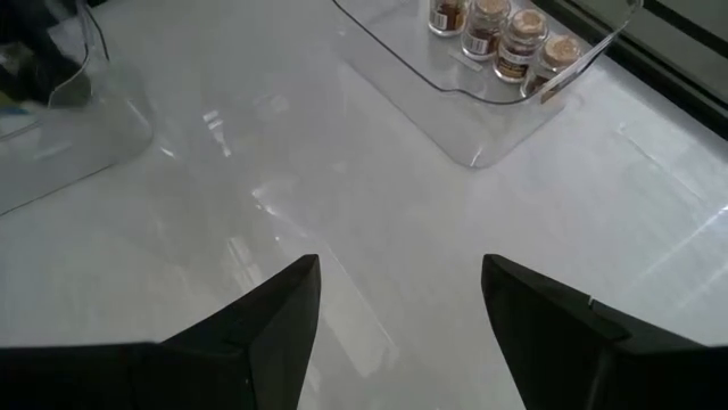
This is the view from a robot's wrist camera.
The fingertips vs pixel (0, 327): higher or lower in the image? higher
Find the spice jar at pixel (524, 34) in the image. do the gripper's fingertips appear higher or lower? lower
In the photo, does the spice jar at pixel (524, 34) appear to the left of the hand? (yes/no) no
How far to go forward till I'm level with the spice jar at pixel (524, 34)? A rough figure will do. around 27 cm
